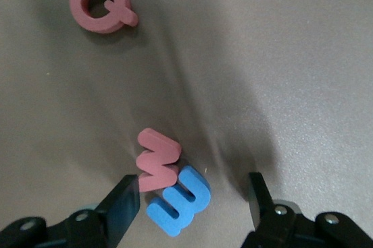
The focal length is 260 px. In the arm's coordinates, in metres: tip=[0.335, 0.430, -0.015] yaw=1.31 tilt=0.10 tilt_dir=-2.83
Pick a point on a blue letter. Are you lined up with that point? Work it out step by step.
Blue letter: at (179, 201)
Going straight down, the gripper lands at: (193, 182)
Error right in the picture ≈ -0.007 m
Error up in the picture ≈ -0.004 m
Picture right, in the arm's axes = (cos(yaw), sin(yaw)) = (cos(1.31), sin(1.31)) = (0.258, 0.966)
Picture up, in the arm's axes = (-sin(yaw), cos(yaw)) = (-0.966, 0.258)
Move = error right × picture right + error up × picture up = -0.007 × (0.258, 0.966) + (-0.004) × (-0.966, 0.258) = (0.002, -0.008) m
Target = tip + move = (0.335, 0.430) + (0.002, -0.008) = (0.337, 0.422) m
Length of the move = √(0.002² + (-0.008)²) = 0.008 m
Lined up (within 0.02 m)? 0.008 < 0.02, so yes
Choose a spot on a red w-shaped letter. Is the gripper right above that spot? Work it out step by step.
Red w-shaped letter: at (157, 160)
Going straight down, the gripper lands at: (193, 182)
Error right in the picture ≈ -0.019 m
Error up in the picture ≈ 0.020 m
Picture right, in the arm's axes = (cos(yaw), sin(yaw)) = (cos(1.31), sin(1.31)) = (0.258, 0.966)
Picture up, in the arm's axes = (-sin(yaw), cos(yaw)) = (-0.966, 0.258)
Move = error right × picture right + error up × picture up = -0.019 × (0.258, 0.966) + 0.020 × (-0.966, 0.258) = (-0.024, -0.013) m
Target = tip + move = (0.335, 0.430) + (-0.024, -0.013) = (0.311, 0.417) m
Length of the move = √((-0.024)² + (-0.013)²) = 0.027 m
Lined up (within 0.02 m)? 0.027 ≥ 0.02, so no
